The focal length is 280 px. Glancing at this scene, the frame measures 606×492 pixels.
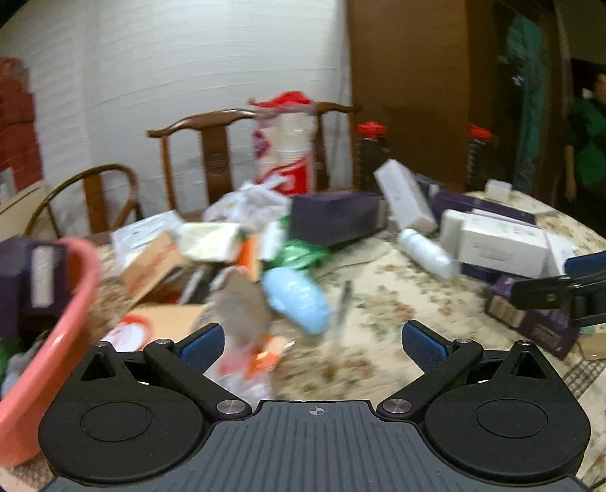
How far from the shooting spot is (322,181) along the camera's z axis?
1289 millimetres

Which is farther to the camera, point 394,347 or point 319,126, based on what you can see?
point 319,126

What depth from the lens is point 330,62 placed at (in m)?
1.260

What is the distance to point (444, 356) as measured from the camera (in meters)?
0.094

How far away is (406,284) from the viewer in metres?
0.336

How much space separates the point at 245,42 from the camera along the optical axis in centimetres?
103.6

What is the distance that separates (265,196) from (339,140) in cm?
111.1

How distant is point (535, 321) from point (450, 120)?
2.777ft

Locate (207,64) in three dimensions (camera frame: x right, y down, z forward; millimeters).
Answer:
(-497, -887, 1027)

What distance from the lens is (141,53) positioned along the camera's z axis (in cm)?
88.0

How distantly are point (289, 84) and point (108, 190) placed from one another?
1.051 meters

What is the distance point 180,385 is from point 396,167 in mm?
439

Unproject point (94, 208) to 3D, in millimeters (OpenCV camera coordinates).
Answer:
(-1061, -229, 1049)

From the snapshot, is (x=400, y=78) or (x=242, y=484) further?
(x=400, y=78)

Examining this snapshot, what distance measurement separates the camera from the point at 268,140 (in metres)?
0.519

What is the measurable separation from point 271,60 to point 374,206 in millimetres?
1180

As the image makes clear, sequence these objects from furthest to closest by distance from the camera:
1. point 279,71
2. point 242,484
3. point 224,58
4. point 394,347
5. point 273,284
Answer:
point 279,71 → point 224,58 → point 273,284 → point 394,347 → point 242,484

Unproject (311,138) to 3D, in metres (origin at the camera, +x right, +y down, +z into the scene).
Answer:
(-0.005, -0.224, 0.508)

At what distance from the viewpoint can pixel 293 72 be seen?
1.213 meters

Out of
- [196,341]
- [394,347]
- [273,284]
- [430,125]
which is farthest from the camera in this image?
[430,125]

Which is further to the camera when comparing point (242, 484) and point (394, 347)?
point (394, 347)

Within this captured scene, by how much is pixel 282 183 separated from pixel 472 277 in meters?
0.366

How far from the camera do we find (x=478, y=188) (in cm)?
63.9
